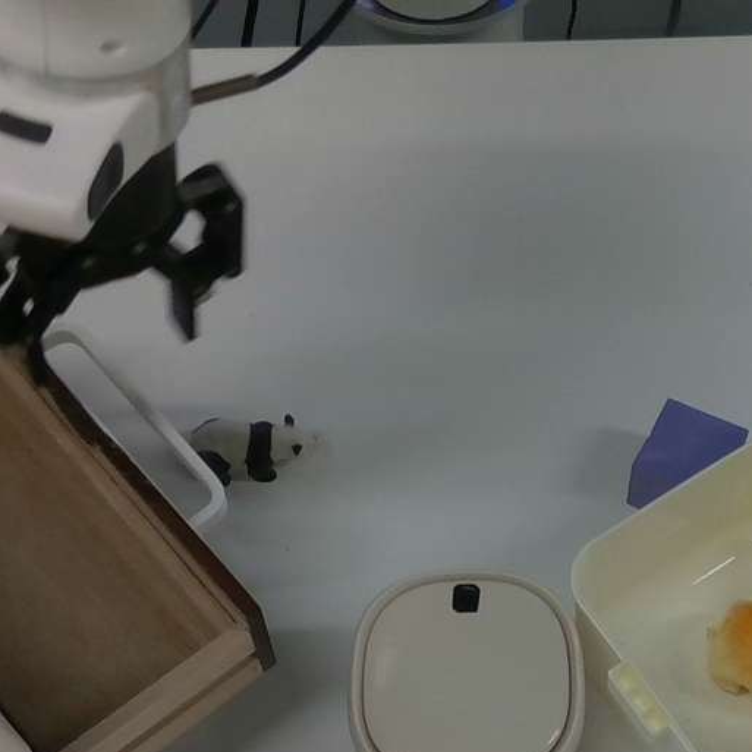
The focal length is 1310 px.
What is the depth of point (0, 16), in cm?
48.5
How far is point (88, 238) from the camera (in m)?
0.583
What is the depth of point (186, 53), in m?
0.535
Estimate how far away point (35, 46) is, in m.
0.490
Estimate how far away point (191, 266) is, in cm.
67.3
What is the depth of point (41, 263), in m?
0.611
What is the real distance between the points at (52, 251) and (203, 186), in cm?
8.1
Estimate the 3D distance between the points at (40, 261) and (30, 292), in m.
0.029
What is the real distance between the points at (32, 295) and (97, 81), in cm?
16.1
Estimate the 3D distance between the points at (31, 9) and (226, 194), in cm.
17.1
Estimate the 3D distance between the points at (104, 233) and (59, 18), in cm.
11.7
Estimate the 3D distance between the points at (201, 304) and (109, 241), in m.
0.122
